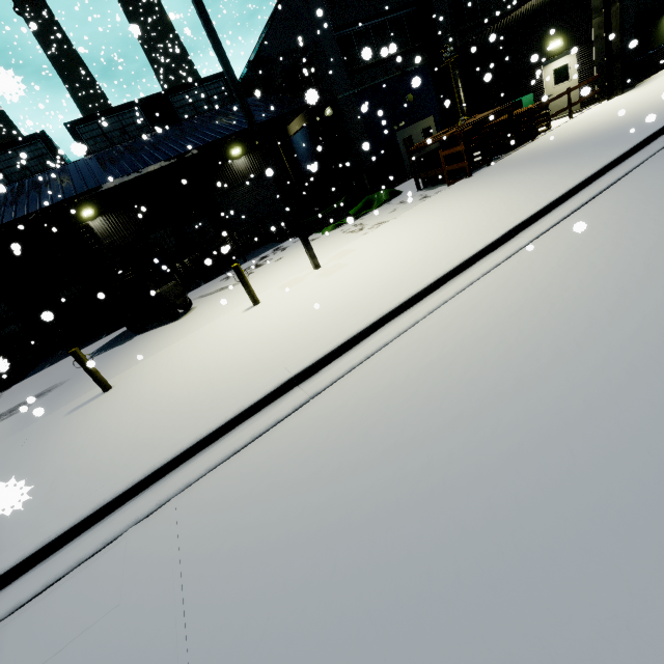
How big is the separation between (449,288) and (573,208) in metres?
3.28

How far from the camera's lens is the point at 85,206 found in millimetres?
18828

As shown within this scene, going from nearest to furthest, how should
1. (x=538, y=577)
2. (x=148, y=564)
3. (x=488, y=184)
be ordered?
(x=538, y=577)
(x=148, y=564)
(x=488, y=184)

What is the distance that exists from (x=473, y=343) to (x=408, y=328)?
1126 millimetres

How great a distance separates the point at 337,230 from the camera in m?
14.6

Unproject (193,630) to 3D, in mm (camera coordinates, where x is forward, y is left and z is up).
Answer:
(2582, 1077, -2320)

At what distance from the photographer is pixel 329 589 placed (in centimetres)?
243

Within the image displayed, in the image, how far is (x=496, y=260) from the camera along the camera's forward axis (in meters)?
5.80

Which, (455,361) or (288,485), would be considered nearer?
(288,485)

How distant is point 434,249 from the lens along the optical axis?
23.0 feet

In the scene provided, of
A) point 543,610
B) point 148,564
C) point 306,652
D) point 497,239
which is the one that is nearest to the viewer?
point 543,610

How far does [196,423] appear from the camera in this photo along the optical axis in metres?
4.75

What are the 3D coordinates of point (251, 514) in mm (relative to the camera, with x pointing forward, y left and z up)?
(3314, 803, -1818)

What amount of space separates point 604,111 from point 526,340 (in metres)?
14.4

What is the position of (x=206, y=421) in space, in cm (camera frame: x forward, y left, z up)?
(463, 174, -125)

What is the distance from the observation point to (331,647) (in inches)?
84.0

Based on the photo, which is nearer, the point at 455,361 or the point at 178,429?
the point at 455,361

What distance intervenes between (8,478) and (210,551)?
17.1 feet

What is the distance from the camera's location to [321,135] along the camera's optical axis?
19.8 m

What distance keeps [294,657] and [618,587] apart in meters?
2.00

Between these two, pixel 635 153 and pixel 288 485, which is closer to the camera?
pixel 288 485

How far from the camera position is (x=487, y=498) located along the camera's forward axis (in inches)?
99.7

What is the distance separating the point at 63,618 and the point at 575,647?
4.21m
